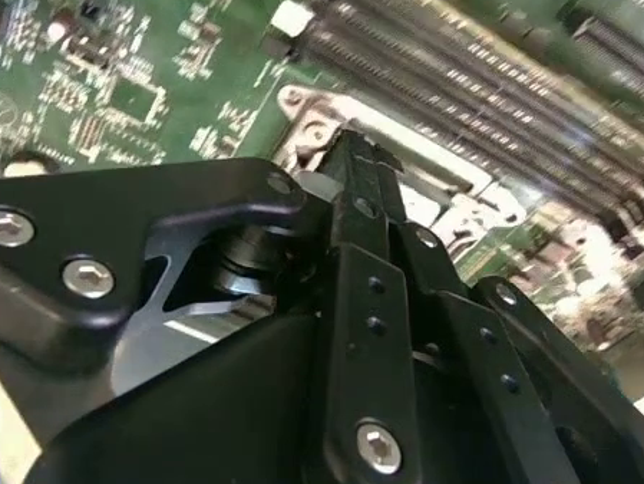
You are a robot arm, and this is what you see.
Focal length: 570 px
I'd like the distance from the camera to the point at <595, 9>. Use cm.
The distance between the lens and the point at <595, 9> is 16 cm.
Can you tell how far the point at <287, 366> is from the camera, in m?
In this image, the depth of the point at <287, 366> is roughly 0.08 m.
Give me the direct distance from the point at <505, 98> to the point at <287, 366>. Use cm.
The distance from the point at <505, 98> to the point at <287, 366> is 14 cm.
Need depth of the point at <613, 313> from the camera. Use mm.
Along the camera's viewing axis, the point at <613, 313> is 247 mm out.
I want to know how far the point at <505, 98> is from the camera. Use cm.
The camera is separated from the point at <505, 98> by 18 cm.
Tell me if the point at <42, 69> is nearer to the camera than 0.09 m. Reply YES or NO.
NO
